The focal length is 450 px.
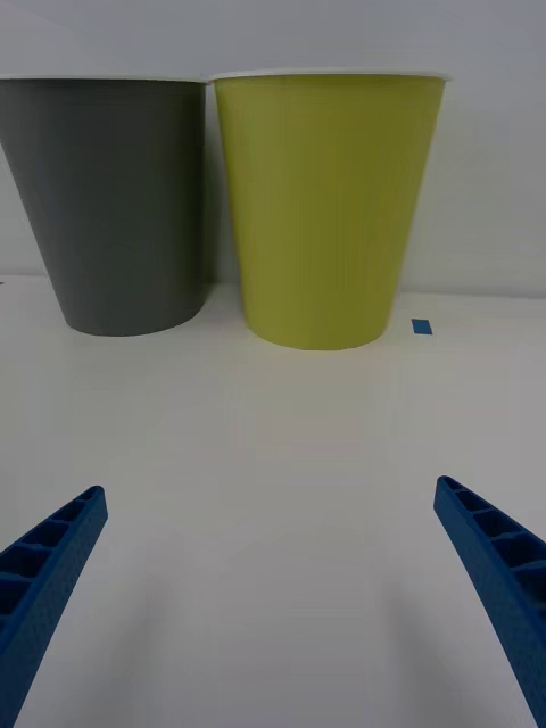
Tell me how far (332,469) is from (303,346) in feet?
0.55

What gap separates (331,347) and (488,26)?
34.7 centimetres

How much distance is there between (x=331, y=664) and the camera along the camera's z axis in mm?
190

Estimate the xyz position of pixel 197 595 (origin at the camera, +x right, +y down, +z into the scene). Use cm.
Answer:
(-3.6, 11.3, 21.8)

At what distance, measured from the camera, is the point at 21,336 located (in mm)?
463

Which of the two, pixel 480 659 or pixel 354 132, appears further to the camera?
pixel 354 132

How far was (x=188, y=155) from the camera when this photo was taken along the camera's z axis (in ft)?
1.33

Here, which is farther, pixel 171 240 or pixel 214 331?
pixel 214 331

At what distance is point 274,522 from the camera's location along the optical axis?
0.26 meters

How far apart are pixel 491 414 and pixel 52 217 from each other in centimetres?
40.8

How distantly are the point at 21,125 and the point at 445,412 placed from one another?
406 millimetres

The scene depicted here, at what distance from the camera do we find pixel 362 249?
1.249 feet

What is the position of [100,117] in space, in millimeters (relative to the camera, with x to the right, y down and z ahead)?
(-133, -193, 345)

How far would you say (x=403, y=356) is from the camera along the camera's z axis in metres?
0.43

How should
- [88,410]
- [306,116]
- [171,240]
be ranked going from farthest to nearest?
[171,240]
[88,410]
[306,116]

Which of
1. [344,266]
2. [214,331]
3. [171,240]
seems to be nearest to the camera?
[344,266]

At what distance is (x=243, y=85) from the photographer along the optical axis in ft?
1.07

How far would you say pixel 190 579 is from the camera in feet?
0.74

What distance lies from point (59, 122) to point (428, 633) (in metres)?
0.42

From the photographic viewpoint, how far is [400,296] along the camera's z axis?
56.1cm

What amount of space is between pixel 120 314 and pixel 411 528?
0.33m

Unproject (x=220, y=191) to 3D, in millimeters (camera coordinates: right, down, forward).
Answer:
(-61, -206, 527)
